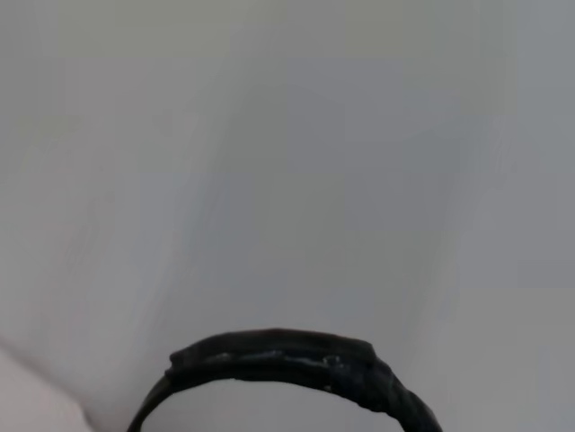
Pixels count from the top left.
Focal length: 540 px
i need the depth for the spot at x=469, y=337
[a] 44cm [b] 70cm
a
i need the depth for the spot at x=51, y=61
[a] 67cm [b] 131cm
a
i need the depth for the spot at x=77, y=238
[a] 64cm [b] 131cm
a
